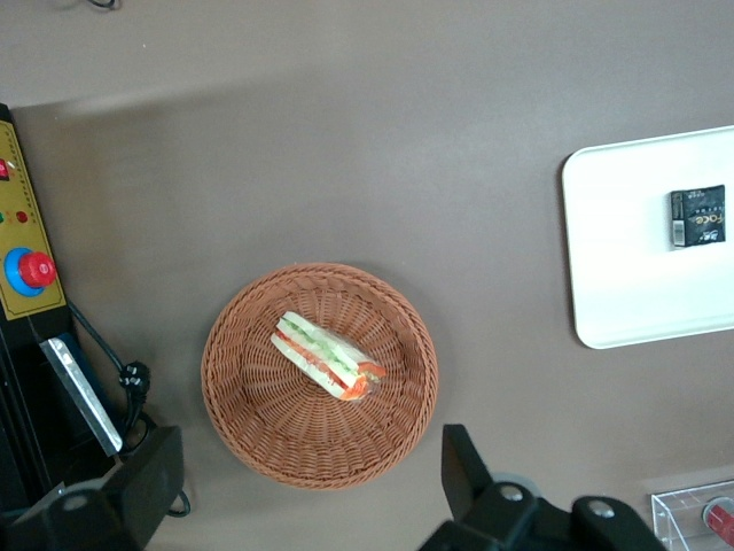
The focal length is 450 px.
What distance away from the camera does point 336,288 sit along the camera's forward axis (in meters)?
0.57

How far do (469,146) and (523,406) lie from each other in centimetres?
36.2

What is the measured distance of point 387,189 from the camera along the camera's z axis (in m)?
0.58

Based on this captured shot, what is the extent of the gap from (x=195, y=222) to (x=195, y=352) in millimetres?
176

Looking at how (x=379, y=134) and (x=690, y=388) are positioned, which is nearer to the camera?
(x=379, y=134)

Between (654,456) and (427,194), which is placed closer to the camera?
(427,194)

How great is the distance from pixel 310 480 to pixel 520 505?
528 millimetres

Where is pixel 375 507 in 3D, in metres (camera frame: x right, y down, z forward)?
(0.008, 0.324, 0.634)

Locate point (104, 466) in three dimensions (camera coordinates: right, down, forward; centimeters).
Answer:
(-34.9, 24.3, 58.1)

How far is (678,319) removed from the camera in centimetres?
60.2

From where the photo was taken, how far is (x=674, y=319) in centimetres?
60.2

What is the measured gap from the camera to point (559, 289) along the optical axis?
598mm

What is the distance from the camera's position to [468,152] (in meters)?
0.57

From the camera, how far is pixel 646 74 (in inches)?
22.18

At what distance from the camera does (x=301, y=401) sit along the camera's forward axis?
0.60 meters

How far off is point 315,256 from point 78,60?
0.38 meters

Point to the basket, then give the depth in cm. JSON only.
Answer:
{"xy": [234, 403], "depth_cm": 57.6}
